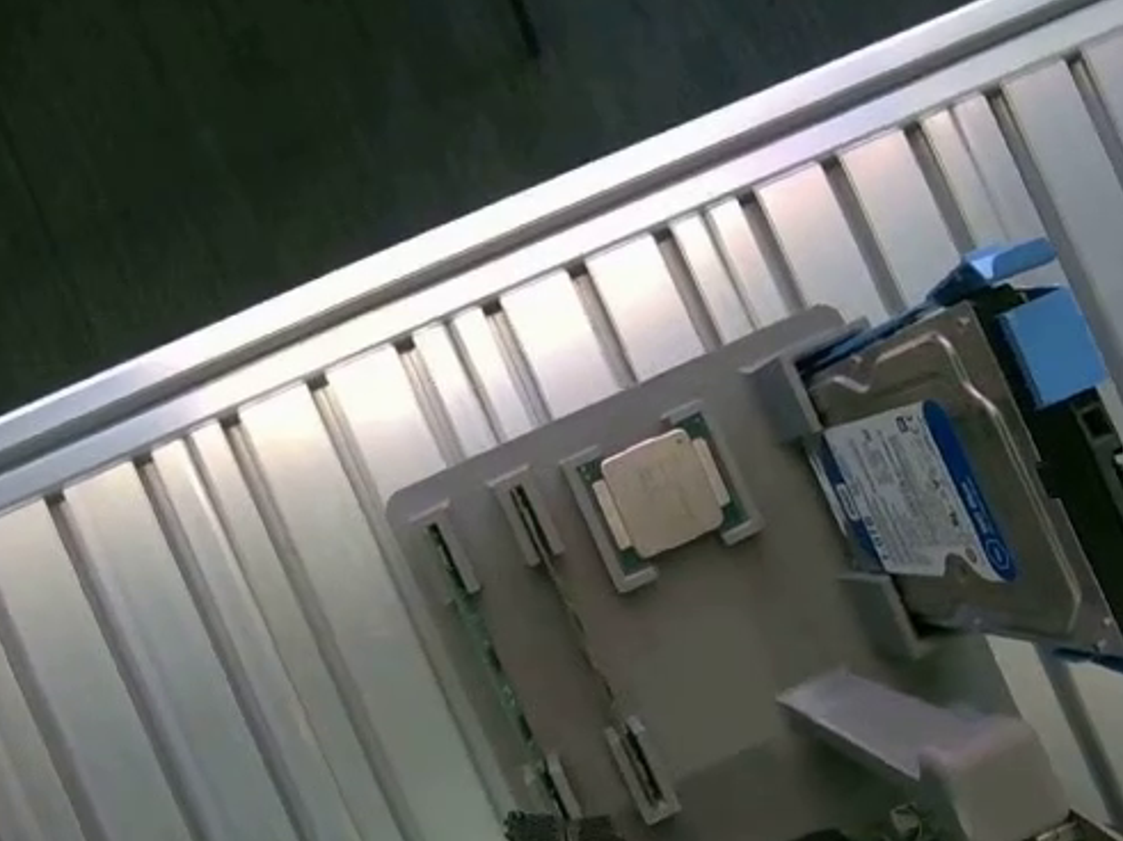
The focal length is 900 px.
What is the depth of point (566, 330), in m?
0.38
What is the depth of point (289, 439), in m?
0.38
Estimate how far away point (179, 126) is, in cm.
125.8
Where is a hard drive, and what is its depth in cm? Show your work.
Pixel: (980, 487)
Endpoints: (919, 319), (1046, 642)
Span in pixels = √((1046 − 919)² + (642 − 319)²) = 347 px
Actual span ≈ 10.0 cm
Depth = focal length × actual span / span in pixels = 900 × 10.0 / 347 = 25.9 cm
